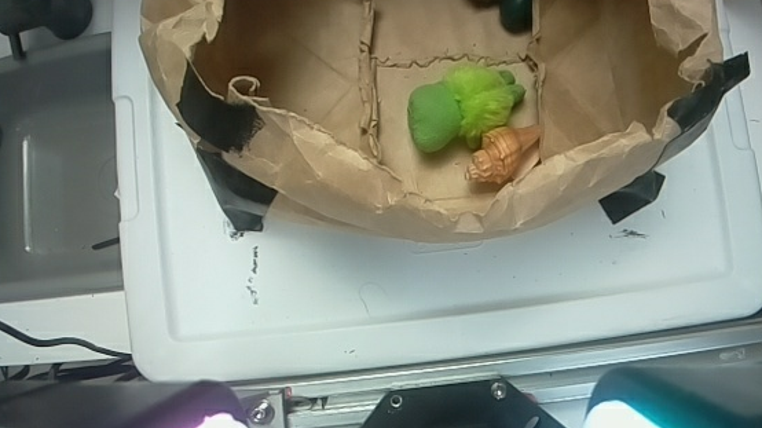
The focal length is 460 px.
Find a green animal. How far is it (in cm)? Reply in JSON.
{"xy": [458, 108], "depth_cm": 25.9}
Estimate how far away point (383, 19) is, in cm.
29.2
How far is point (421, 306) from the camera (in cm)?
28.0
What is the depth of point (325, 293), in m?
0.281
